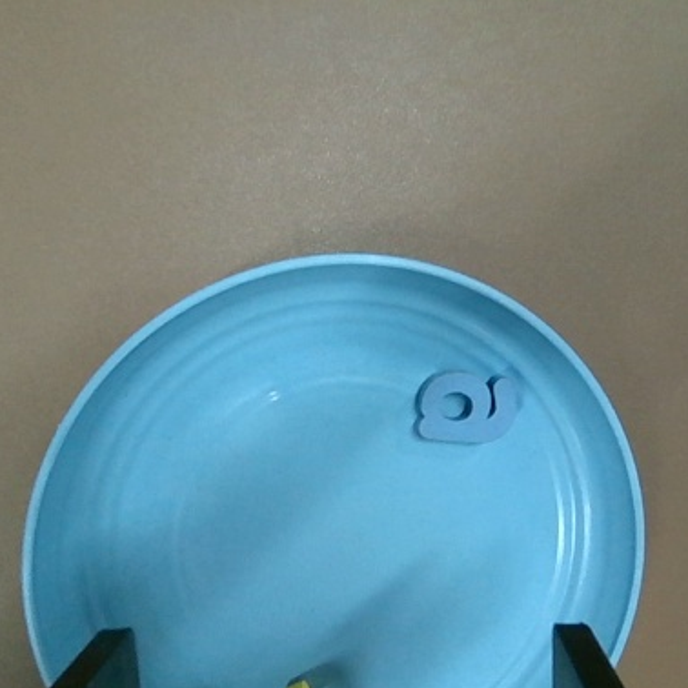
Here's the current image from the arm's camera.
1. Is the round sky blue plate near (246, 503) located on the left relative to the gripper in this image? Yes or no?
Yes.
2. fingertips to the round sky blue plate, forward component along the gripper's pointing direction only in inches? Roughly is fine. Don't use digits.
Three inches.
